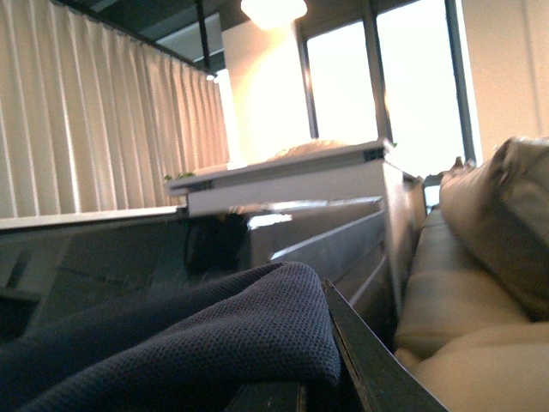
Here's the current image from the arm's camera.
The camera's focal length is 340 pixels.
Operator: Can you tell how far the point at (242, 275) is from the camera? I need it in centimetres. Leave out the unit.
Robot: 10.1
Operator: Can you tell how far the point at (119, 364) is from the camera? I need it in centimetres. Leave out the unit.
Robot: 6.7
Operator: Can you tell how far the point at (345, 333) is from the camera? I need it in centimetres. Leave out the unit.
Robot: 7.1
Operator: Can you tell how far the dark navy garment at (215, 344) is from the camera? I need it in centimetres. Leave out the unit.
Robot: 6.5
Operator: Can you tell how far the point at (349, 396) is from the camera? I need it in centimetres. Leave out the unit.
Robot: 6.3
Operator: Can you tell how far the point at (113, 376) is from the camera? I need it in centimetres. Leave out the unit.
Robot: 6.6
